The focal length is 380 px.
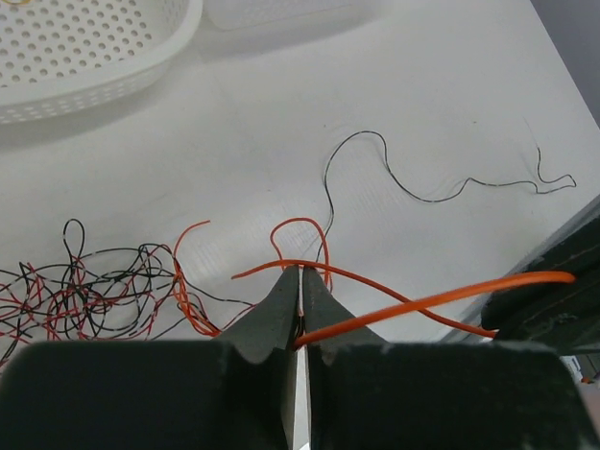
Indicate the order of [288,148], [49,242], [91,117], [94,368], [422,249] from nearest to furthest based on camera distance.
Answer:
[94,368] < [49,242] < [91,117] < [288,148] < [422,249]

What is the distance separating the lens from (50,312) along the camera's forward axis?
0.984ft

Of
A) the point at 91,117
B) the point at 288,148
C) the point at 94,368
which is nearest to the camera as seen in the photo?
the point at 94,368

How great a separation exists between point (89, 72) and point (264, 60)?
7.52 inches

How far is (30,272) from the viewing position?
0.985ft

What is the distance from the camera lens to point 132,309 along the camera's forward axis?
0.32 metres

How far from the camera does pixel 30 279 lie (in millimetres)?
297

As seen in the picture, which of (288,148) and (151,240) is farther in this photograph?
(288,148)

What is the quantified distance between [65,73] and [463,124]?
0.44 meters

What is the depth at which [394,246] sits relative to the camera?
41.3 cm

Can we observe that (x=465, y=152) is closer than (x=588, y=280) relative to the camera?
No

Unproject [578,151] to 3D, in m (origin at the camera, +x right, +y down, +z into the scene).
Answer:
(0.406, -0.108, 0.540)

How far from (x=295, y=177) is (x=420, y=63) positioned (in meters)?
0.23

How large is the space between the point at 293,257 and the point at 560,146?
17.07 inches

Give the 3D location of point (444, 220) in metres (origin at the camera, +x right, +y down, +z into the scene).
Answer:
(0.170, -0.006, 0.440)

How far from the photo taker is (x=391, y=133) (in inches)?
17.18

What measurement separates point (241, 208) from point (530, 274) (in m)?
0.31

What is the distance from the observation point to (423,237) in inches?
16.81

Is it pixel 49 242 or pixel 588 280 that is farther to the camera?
pixel 49 242

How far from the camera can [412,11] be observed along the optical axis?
48.1 centimetres

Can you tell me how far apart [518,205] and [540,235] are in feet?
0.16

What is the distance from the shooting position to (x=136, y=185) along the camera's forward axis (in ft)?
1.11

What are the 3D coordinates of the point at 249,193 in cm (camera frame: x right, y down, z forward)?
(-5.0, -3.1, 37.0)
